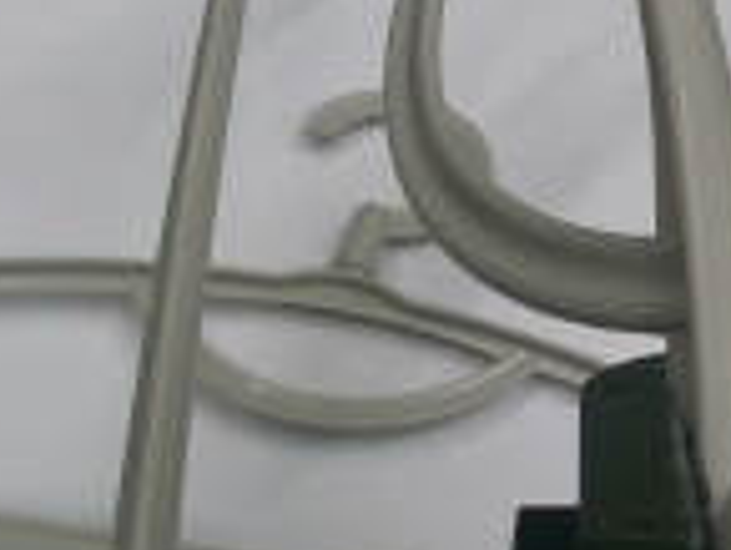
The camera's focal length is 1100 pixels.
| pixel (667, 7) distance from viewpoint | 120 millimeters |
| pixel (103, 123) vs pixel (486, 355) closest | pixel (486, 355) |
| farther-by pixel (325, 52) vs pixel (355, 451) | 101 millimeters |
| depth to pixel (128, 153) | 389 millimeters |
